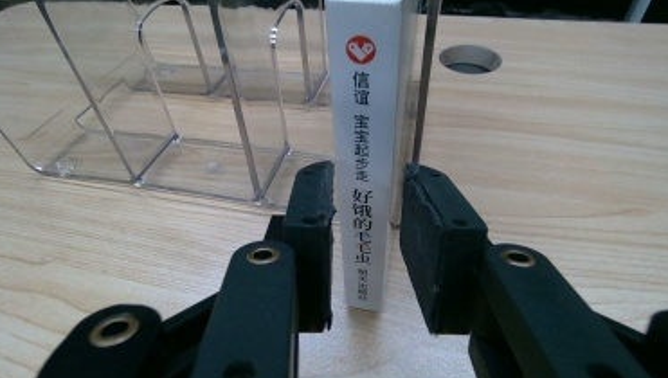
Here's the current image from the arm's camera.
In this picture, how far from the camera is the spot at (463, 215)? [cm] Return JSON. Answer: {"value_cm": 7.9}
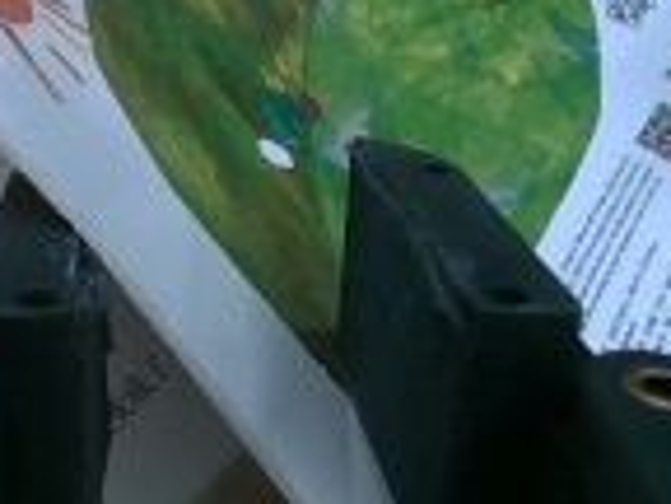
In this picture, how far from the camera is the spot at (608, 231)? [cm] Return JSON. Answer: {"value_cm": 18.9}
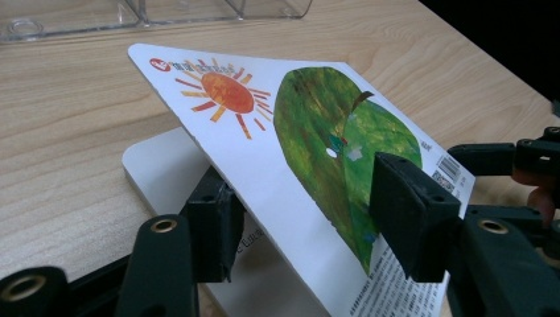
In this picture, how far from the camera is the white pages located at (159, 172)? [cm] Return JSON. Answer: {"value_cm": 12.5}
